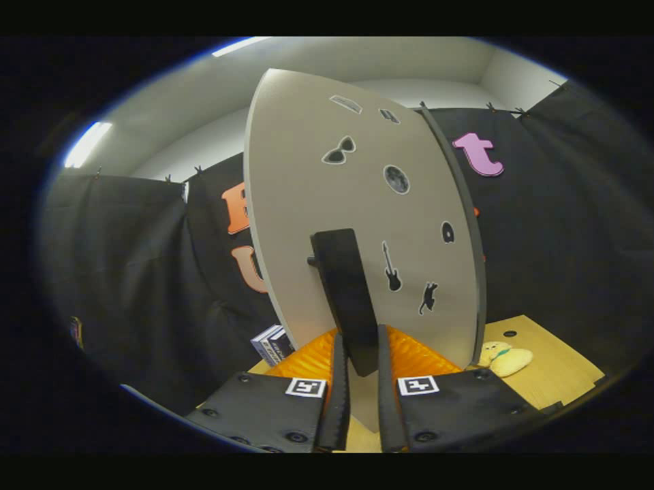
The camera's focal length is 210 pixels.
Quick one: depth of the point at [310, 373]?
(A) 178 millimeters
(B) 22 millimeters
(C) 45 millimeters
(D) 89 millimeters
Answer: D
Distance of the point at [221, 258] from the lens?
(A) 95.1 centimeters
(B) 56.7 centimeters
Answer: A
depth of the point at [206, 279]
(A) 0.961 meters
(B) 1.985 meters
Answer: A
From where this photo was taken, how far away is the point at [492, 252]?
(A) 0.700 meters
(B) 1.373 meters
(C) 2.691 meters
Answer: A
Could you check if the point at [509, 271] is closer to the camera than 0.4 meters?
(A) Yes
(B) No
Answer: B
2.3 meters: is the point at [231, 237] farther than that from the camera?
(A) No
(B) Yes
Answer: A
